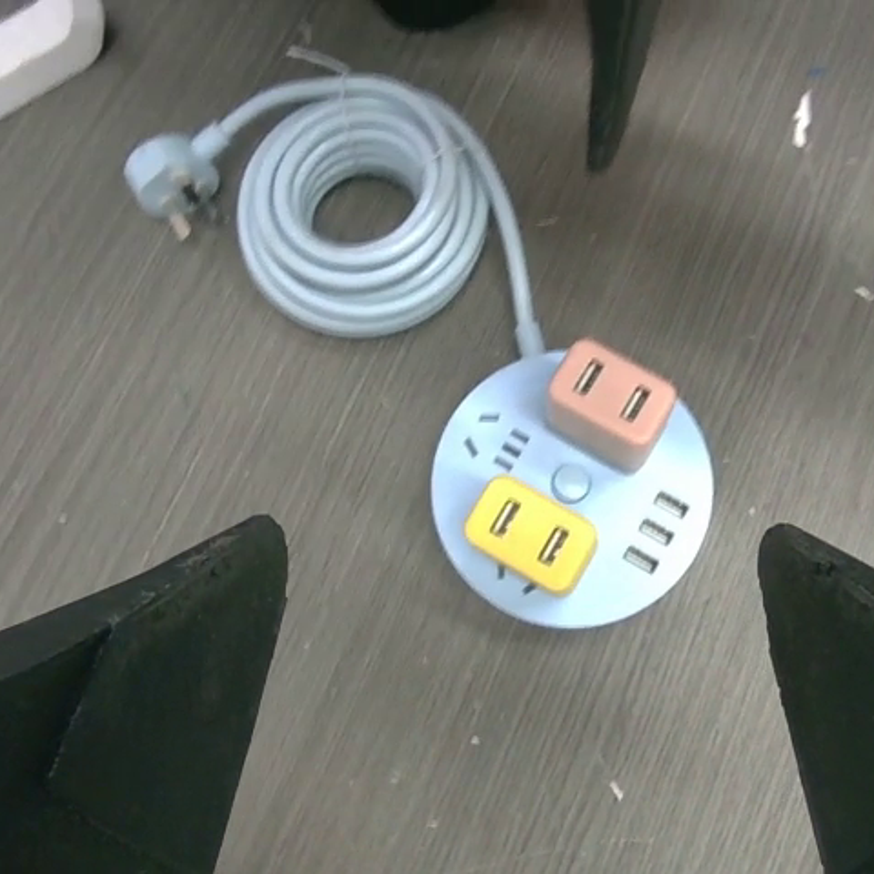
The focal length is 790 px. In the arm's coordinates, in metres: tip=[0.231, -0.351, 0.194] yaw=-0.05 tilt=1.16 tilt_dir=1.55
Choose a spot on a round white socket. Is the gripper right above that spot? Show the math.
Round white socket: pixel (643, 508)
Spot straight below the gripper: (543, 591)
Gap right in the picture ≈ 0.036 m
Gap up in the picture ≈ 0.035 m
Picture right, in the arm's axes = (cos(yaw), sin(yaw)) = (cos(-0.05), sin(-0.05)) = (0.999, -0.050)
Picture up, in the arm's axes = (-sin(yaw), cos(yaw)) = (0.050, 0.999)
Move = gap right · picture right + gap up · picture up = 0.036 · (0.999, -0.050) + 0.035 · (0.050, 0.999) = (0.038, 0.033) m
Goal = tip + move = (0.231, -0.351) + (0.038, 0.033) = (0.269, -0.318) m
Length of the move = √(0.038² + 0.033²) = 0.050 m
Lined up (within 0.02 m)? 0.050 ≥ 0.02, so no
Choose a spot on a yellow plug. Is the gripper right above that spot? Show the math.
Yellow plug: pixel (525, 528)
Spot straight below the gripper: (543, 591)
Gap right in the picture ≈ -0.006 m
Gap up in the picture ≈ 0.020 m
Picture right, in the arm's axes = (cos(yaw), sin(yaw)) = (cos(-0.05), sin(-0.05)) = (0.999, -0.050)
Picture up, in the arm's axes = (-sin(yaw), cos(yaw)) = (0.050, 0.999)
Move = gap right · picture right + gap up · picture up = -0.006 · (0.999, -0.050) + 0.020 · (0.050, 0.999) = (-0.005, 0.020) m
Goal = tip + move = (0.231, -0.351) + (-0.005, 0.020) = (0.226, -0.331) m
Length of the move = √((-0.005)² + 0.020²) = 0.021 m
Lined up (within 0.02 m)? 0.021 ≥ 0.02, so no
